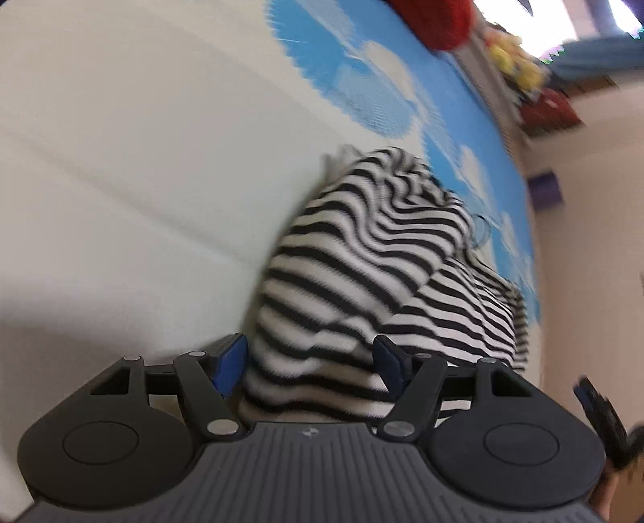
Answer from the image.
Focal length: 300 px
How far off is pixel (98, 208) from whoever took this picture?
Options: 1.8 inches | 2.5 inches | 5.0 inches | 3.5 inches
5.0 inches

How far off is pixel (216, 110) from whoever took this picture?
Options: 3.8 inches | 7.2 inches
7.2 inches

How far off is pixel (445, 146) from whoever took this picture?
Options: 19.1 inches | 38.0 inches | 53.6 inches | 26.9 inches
19.1 inches

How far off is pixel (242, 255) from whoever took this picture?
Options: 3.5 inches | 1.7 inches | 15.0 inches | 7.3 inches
7.3 inches

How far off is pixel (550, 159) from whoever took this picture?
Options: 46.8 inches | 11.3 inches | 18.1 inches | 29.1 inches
46.8 inches

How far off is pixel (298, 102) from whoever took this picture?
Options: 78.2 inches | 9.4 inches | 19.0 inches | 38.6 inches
9.4 inches

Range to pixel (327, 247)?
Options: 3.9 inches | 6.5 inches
6.5 inches

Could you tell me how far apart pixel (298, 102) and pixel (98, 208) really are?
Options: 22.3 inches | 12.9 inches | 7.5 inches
7.5 inches

